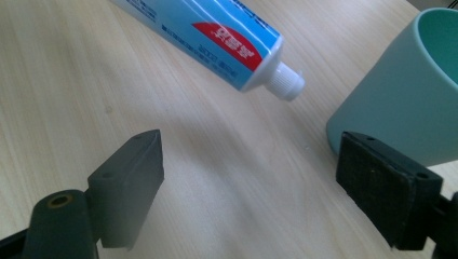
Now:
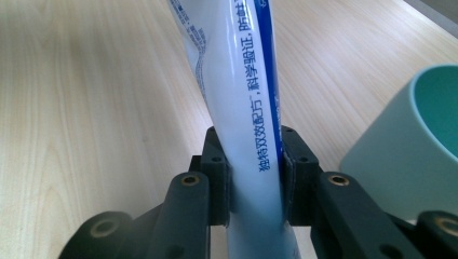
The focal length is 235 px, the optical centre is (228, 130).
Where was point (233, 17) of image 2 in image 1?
out of view
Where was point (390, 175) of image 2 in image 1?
[389, 126]
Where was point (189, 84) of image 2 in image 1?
[157, 46]
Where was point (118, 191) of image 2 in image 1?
[80, 172]
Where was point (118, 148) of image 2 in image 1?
[74, 121]
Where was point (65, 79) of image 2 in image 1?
out of view
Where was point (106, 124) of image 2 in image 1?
[55, 94]
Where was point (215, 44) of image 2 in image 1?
out of view
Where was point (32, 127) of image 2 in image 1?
out of view
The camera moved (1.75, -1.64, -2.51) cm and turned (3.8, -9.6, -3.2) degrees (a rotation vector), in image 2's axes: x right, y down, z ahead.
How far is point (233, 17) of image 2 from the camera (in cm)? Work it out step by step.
Same point in image 1: out of view, so can't triangulate
Estimated depth ≈ 6.5 cm
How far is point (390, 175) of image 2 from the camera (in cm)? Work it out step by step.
Same point in image 1: (389, 126)
Lens distortion: small
Without the rotation = (389, 126) rotated by (-3.8, 9.6, 3.2) degrees = (455, 154)
Shift in x = 455 − 390 = 65 px
Pixels from centre = 455 − 228 = 227 px
Depth = (focal length × move right − pixels from centre × move ahead) / shift = (235 × 1.75 − 227 × (-2.51)) / 65 = (411.25 − (-569.77)) / 65 = 981.02 / 65 = 15.1 cm
